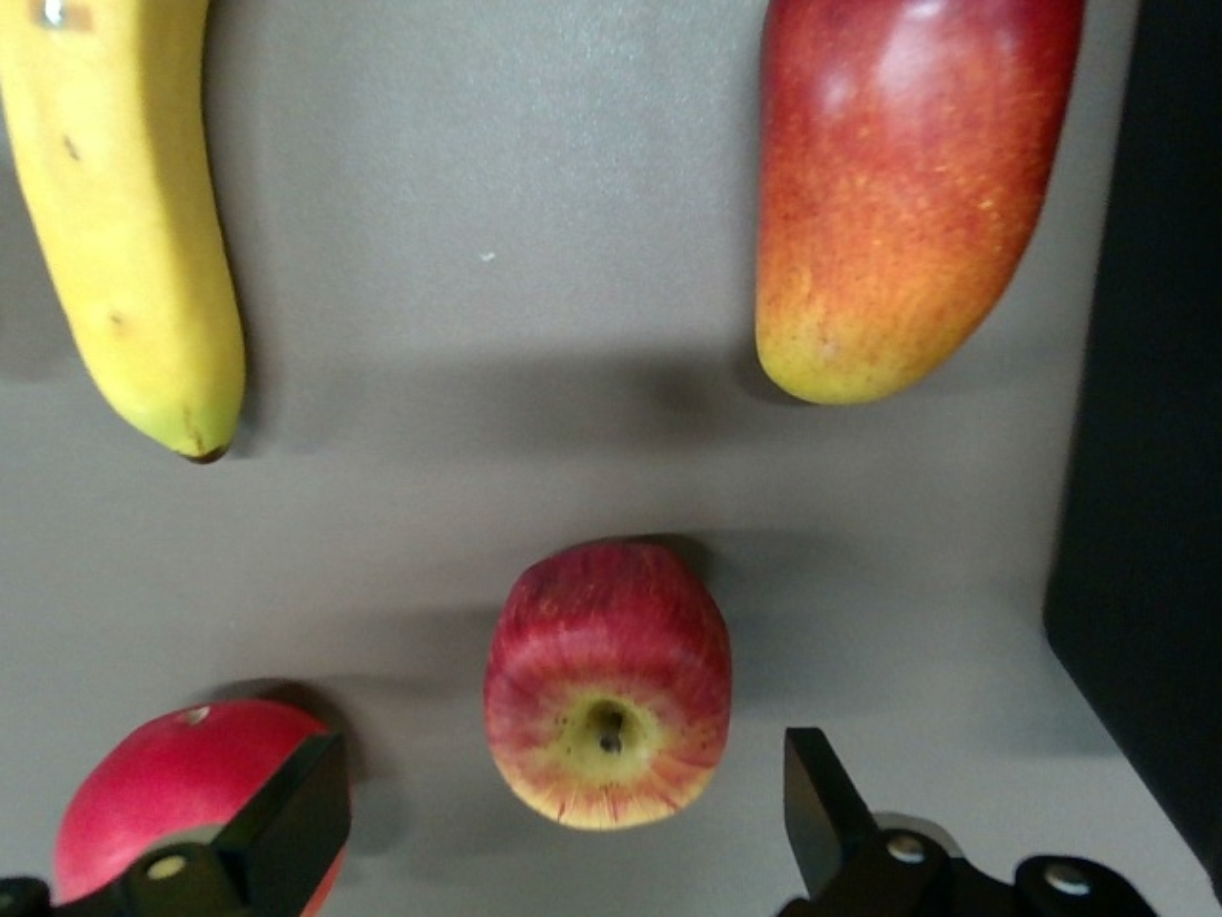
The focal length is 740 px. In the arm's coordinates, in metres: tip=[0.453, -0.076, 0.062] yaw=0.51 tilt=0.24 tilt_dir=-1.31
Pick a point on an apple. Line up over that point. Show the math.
Apple: at (606, 682)
Where the gripper would land: (577, 708)
Offset right in the image ≈ 0.008 m
Offset up in the image ≈ 0.007 m
Image right, in the arm's axes = (cos(yaw), sin(yaw)) = (cos(0.51), sin(0.51)) = (0.873, 0.488)
Image up, in the arm's axes = (-sin(yaw), cos(yaw)) = (-0.488, 0.873)
Move = offset right * image right + offset up * image up = 0.008 * (0.873, 0.488) + 0.007 * (-0.488, 0.873) = (0.004, 0.010) m
Target = tip + move = (0.453, -0.076) + (0.004, 0.010) = (0.457, -0.066) m
Distance to move = sqrt(0.004^2 + 0.010^2) = 0.011 m
Lined up to begin with (within 0.02 m)? 0.011 < 0.02, so yes
